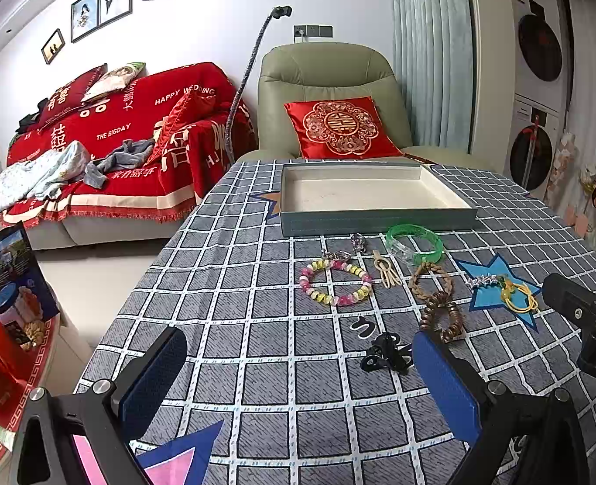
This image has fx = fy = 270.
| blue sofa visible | no |
| can see the red-draped sofa | yes |
| estimated 3D distance, point (314, 438) to the empty grey tray at (378, 224) (mm) | 267 |
